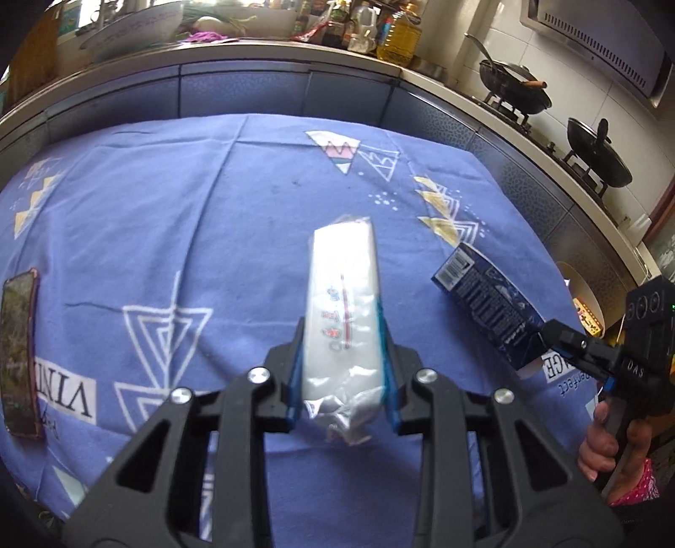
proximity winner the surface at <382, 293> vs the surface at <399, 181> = surface at <382, 293>
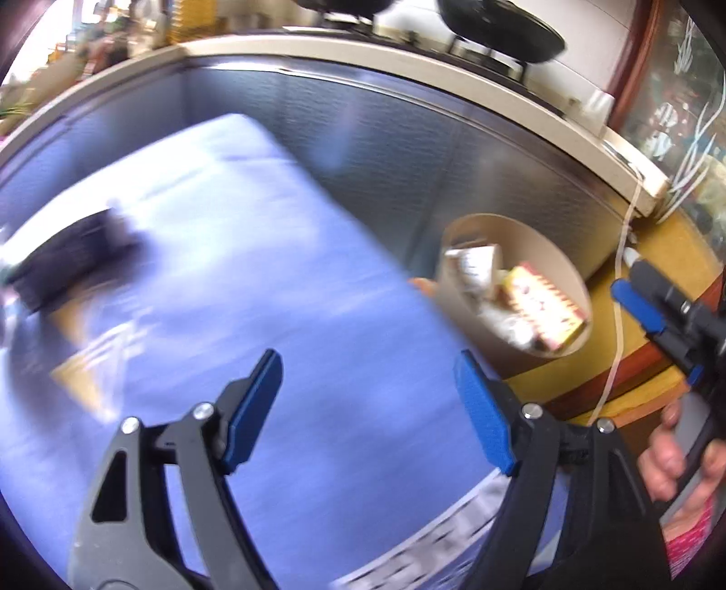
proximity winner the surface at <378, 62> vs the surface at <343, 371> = surface at <343, 371>
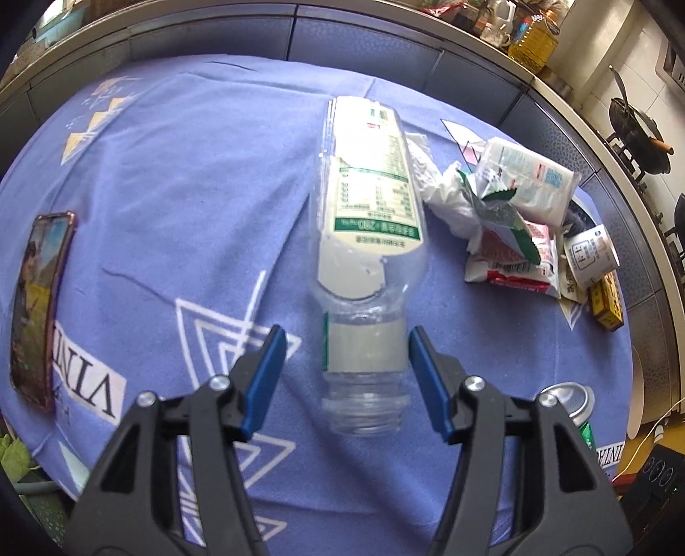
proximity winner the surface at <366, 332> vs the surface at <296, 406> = surface at <366, 332>
